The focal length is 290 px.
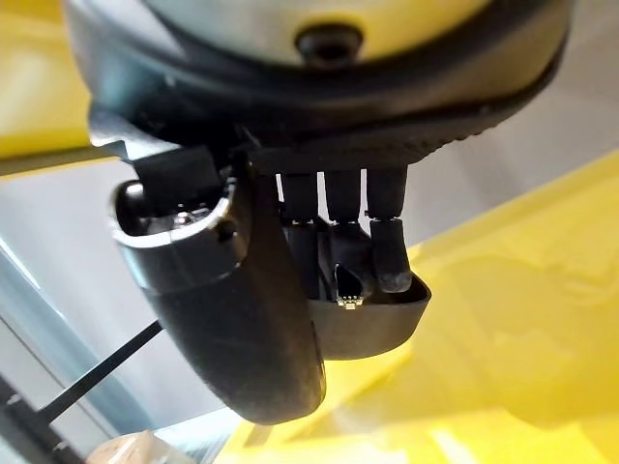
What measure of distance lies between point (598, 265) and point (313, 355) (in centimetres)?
26.3

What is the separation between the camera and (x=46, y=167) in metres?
0.354

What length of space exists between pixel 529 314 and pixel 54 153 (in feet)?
1.763

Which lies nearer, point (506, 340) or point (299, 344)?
point (299, 344)

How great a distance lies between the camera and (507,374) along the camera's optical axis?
0.648 feet

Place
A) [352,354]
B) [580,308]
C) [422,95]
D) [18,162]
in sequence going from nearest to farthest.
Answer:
1. [422,95]
2. [352,354]
3. [580,308]
4. [18,162]

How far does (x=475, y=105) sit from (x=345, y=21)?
0.029m

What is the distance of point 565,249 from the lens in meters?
0.259

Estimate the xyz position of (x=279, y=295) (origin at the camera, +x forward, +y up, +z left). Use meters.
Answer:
(0.067, -0.013, 0.007)

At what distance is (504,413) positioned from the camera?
0.177 m

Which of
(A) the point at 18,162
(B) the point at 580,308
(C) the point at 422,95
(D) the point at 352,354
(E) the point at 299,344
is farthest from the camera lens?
(A) the point at 18,162

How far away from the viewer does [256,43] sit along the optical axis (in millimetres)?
44

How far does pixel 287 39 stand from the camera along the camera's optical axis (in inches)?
1.71

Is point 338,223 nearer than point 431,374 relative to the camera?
Yes

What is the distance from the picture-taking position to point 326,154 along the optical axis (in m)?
0.068

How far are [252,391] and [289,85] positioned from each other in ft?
0.228

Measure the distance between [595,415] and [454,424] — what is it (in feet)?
0.252

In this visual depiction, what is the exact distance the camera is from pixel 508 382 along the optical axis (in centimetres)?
19.2

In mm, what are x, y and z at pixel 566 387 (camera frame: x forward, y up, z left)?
(166, -85, -149)

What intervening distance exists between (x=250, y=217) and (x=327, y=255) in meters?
0.079

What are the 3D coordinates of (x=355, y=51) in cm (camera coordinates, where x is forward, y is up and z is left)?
(4.6, 3.0, -0.7)

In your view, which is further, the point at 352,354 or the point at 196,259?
the point at 352,354

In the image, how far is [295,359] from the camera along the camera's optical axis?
0.073 meters
